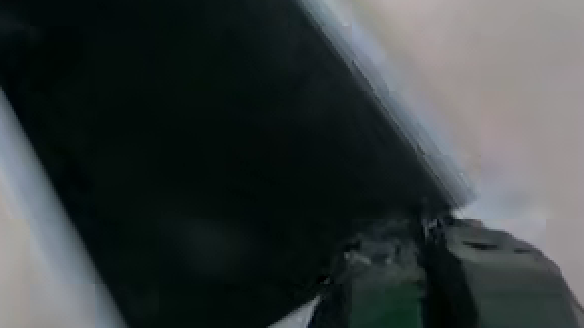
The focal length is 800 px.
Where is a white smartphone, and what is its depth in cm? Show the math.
Location: (202, 55)
Edge pixels: (25, 214), (355, 21)
Apparent span = sqrt((355 - 25)^2 + (214 - 21)^2) = 382 px
True span ≈ 5.7 cm
Depth = focal length * true span / apparent span = 800 * 5.7 / 382 = 11.9 cm
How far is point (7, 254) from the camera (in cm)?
11.4
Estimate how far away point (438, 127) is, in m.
0.11
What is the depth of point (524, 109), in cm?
11.2
